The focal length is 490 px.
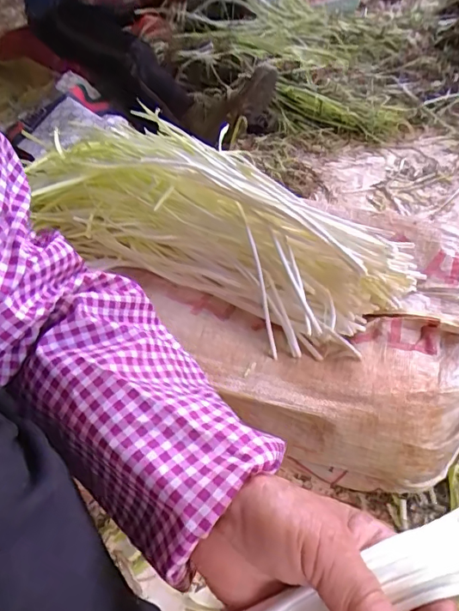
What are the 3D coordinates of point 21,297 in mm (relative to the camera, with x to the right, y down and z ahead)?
(-118, -5, 275)

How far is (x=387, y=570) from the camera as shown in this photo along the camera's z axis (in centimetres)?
21.2

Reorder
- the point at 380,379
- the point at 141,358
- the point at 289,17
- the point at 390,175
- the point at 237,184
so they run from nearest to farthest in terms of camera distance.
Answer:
the point at 141,358, the point at 380,379, the point at 237,184, the point at 390,175, the point at 289,17

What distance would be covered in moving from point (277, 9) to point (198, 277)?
1061 millimetres

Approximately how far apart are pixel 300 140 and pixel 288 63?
7.58 inches

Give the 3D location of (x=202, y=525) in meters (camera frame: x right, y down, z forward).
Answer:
(-0.012, 0.100, 0.219)

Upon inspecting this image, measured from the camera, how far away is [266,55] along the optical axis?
3.544ft

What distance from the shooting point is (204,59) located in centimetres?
115.4

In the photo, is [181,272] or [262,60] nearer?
[181,272]

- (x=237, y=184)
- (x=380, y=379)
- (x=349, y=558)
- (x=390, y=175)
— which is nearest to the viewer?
(x=349, y=558)

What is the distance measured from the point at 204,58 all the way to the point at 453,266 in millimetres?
861

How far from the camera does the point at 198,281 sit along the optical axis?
1.950ft

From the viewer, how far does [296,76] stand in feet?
3.559

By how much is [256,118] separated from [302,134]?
4.47 inches

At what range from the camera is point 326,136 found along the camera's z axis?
3.706 ft

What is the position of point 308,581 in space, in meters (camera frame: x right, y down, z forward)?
(0.033, 0.116, 0.204)

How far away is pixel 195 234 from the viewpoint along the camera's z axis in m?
0.579

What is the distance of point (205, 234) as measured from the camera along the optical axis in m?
0.575

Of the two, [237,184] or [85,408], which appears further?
[237,184]

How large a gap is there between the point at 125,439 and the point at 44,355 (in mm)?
71

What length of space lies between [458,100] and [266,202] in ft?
2.645

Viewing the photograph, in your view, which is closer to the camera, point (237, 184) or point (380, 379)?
point (380, 379)

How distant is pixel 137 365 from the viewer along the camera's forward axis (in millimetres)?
281
